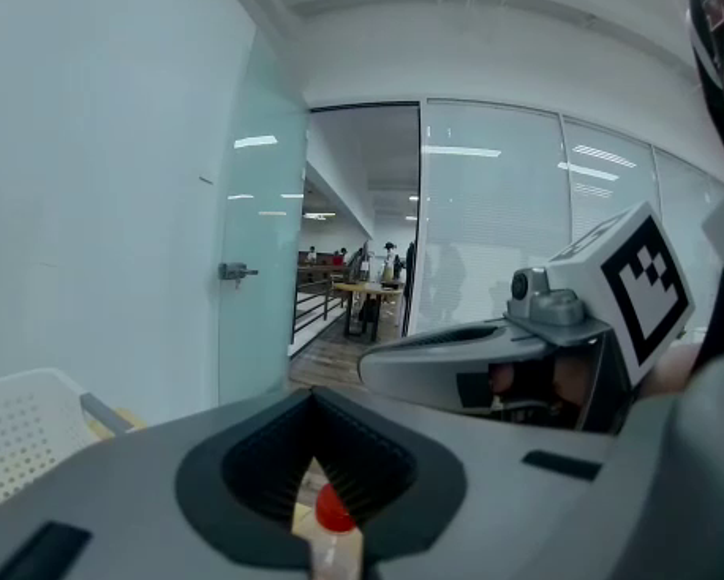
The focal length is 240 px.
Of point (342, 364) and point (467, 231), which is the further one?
point (342, 364)

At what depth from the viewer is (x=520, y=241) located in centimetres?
155.8

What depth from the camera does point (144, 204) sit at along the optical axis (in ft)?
1.855

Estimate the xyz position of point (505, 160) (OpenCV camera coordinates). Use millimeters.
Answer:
(1059, -887, 1511)

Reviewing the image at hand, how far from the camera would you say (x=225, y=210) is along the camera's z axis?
3.035 feet

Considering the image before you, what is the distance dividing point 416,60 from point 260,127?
1.473 metres

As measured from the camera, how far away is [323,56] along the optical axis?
1.515 metres

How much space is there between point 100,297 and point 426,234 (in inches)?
68.39

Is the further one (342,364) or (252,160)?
(342,364)

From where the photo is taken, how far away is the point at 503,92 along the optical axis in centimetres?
144.6

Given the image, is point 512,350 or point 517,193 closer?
point 512,350

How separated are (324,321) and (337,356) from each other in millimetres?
1120

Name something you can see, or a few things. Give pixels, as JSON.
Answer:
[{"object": "glass door", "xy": [258, 259]}]

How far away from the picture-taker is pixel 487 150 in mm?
1517

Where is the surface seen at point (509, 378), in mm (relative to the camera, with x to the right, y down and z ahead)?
(74, 44, 112)

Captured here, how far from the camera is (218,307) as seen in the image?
92.0 centimetres

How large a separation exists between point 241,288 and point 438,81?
2.067 m

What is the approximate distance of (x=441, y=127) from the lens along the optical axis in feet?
5.025
